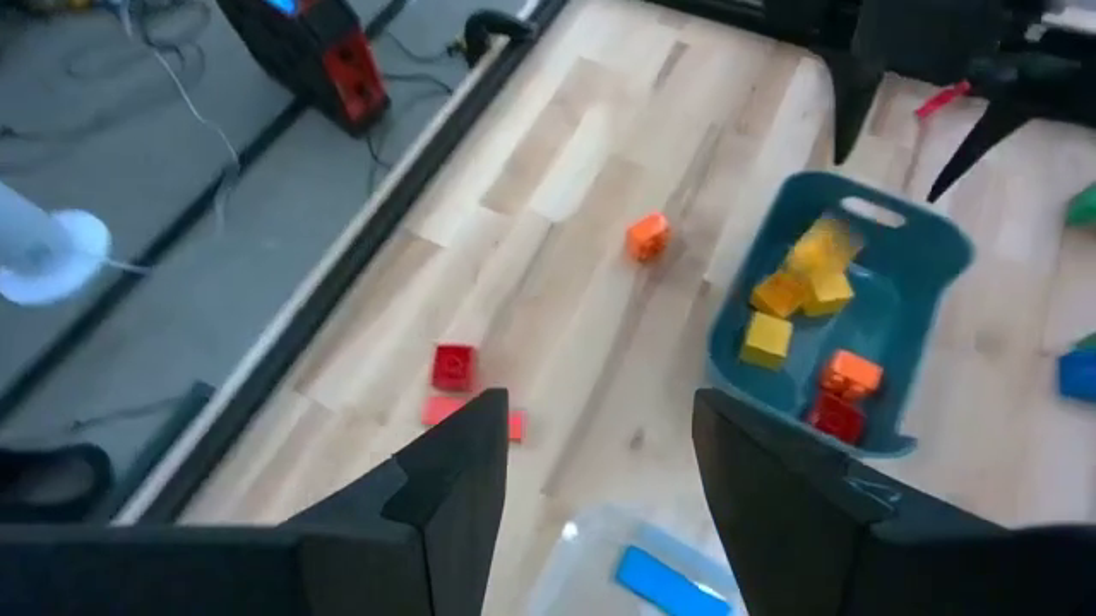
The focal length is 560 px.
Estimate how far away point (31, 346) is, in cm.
144.1
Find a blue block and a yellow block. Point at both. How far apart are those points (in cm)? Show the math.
Blue block: pixel (648, 579), depth ≈ 36.8 cm
Yellow block: pixel (766, 341), depth ≈ 42.0 cm
Difference across the image ≈ 18.4 cm
Depth difference = 42.0 - 36.8 = 5.2 cm
Total distance = √(difference across the image² + depth difference²) = √(18.4² + 5.2²) = 19.1 cm
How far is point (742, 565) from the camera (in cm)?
8.5
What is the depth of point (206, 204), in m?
1.62
